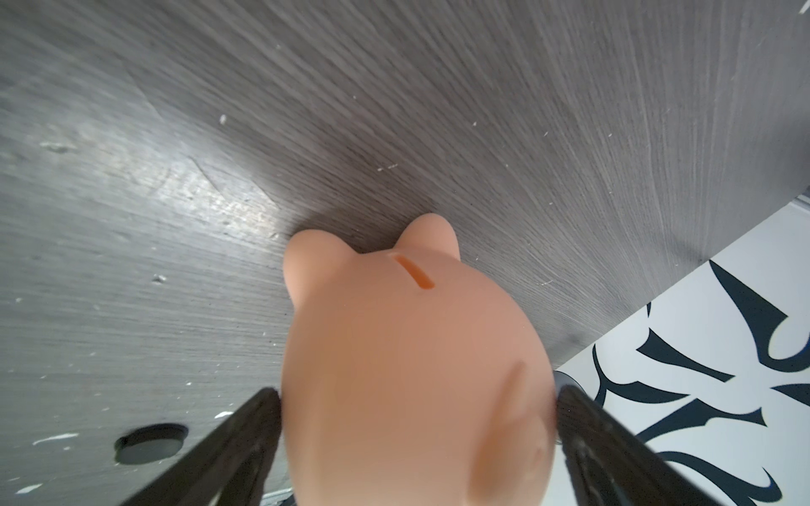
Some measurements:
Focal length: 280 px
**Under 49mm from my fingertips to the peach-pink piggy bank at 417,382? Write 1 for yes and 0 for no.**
1

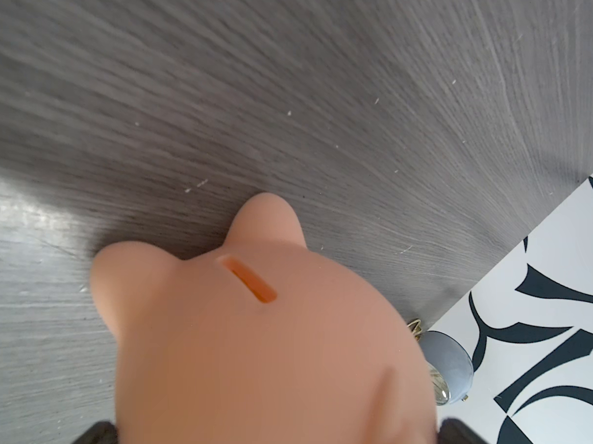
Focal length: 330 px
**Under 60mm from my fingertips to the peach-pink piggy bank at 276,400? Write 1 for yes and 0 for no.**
1

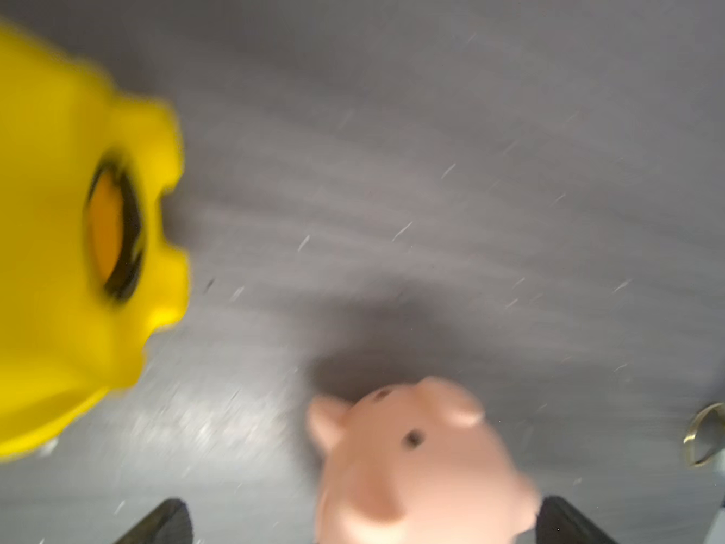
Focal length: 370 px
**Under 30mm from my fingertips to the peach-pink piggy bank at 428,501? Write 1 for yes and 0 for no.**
0

